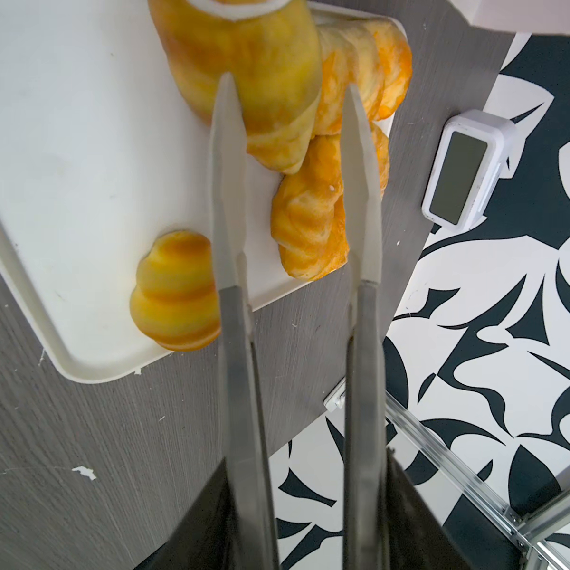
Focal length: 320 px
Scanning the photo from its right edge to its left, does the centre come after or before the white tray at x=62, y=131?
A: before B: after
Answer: A: before
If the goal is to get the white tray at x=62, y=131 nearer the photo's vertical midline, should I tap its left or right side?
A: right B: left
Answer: B: left
